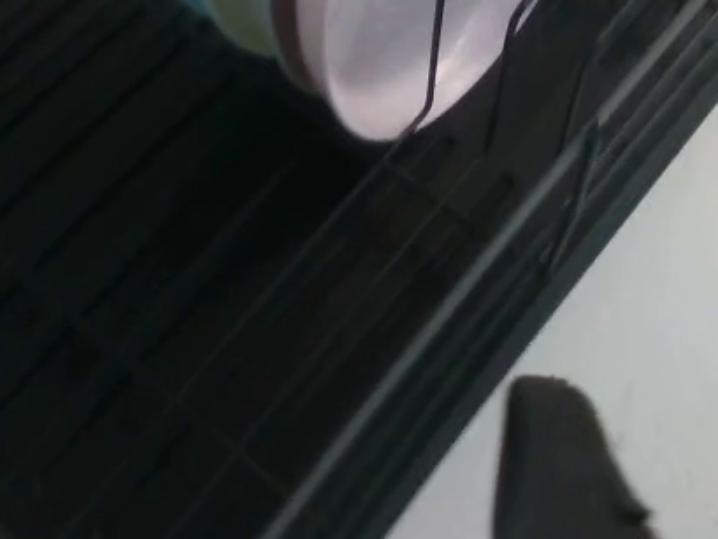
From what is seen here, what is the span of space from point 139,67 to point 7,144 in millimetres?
66

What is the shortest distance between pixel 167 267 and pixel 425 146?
4.61 inches

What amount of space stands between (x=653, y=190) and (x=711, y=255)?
34 mm

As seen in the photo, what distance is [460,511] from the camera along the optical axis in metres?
0.390

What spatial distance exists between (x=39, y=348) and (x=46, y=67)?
0.137m

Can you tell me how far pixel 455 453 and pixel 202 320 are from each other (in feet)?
0.353

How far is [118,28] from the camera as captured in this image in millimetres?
475

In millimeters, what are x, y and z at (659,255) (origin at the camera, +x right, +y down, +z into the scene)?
(118, -6, 424)

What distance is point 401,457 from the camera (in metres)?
0.376

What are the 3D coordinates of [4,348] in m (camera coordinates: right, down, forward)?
(-0.136, 0.030, 0.406)

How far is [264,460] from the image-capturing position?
0.380 meters

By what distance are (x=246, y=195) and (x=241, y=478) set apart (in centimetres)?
11.6

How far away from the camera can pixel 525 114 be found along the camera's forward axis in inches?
17.56

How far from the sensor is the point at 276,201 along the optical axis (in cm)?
42.8

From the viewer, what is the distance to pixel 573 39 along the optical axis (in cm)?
46.2

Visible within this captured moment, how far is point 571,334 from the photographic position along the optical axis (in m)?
0.411

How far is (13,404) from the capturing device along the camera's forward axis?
1.297 feet

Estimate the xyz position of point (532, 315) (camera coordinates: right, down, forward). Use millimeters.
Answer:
(65, 17, 403)
